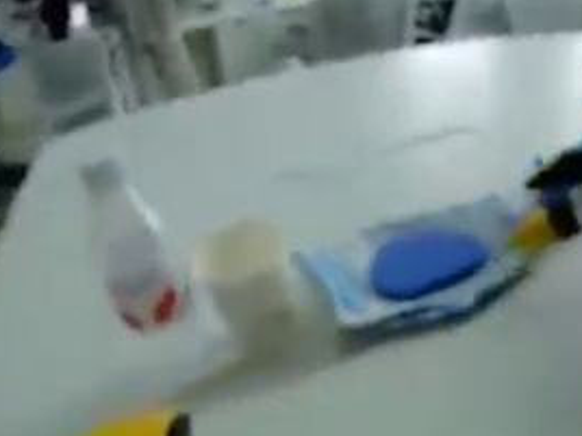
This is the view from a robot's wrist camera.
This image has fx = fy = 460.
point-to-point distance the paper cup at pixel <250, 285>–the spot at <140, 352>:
14.1 cm
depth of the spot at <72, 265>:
50.1 cm
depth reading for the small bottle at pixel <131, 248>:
26.5 cm
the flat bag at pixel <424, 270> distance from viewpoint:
36.5 cm
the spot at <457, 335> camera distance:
31.7 cm
